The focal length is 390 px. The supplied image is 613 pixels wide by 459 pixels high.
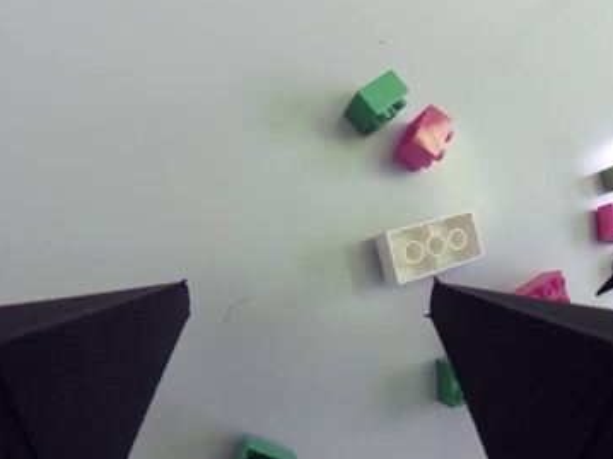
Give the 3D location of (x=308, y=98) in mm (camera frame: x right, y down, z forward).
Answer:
(1, -86, 245)

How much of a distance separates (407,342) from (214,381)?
12.0 cm

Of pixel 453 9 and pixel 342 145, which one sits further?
pixel 453 9

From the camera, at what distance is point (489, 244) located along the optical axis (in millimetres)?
255

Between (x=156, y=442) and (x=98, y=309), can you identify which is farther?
(x=156, y=442)

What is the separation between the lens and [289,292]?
0.225m

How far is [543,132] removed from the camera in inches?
11.12

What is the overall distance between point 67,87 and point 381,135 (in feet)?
0.720

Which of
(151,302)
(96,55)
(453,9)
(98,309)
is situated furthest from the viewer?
(453,9)

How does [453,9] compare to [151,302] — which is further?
[453,9]

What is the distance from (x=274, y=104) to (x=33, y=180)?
0.168 m

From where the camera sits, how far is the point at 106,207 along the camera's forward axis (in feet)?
0.694

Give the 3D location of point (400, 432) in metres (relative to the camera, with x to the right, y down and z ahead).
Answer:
(0.061, 0.134, 0.225)

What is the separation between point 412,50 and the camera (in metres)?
0.267

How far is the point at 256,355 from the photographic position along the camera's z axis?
0.711 feet

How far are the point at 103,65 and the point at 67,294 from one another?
0.153 metres

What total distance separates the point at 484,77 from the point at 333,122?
0.142 metres

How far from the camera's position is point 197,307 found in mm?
214

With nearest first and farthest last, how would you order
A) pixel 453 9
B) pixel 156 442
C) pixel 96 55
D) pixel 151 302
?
1. pixel 151 302
2. pixel 156 442
3. pixel 96 55
4. pixel 453 9

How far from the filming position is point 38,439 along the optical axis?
0.150 ft

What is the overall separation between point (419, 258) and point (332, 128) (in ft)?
0.325

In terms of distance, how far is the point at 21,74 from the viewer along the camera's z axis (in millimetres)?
209

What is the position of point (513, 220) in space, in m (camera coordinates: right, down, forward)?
(0.155, -0.003, 0.262)
